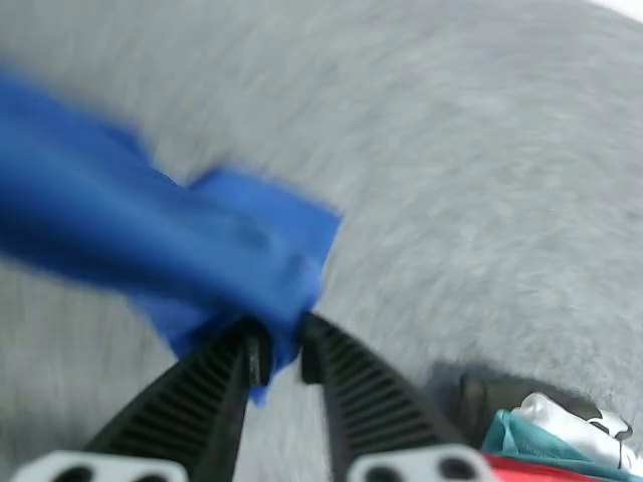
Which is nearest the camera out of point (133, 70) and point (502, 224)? The nearer one is point (133, 70).
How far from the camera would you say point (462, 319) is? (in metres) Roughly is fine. Approximately 0.34 m.
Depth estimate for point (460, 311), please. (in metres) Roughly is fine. It's roughly 0.35 m from the lens.
